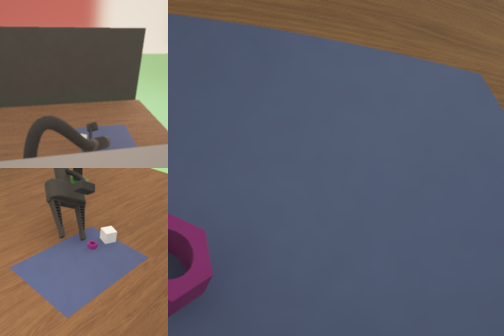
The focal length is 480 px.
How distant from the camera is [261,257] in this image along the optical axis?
0.157 metres

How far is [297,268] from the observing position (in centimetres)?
16.1

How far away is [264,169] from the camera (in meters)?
0.182

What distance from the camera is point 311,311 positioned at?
0.501 feet

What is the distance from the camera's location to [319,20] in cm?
27.0

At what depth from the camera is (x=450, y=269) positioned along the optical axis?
0.631 feet
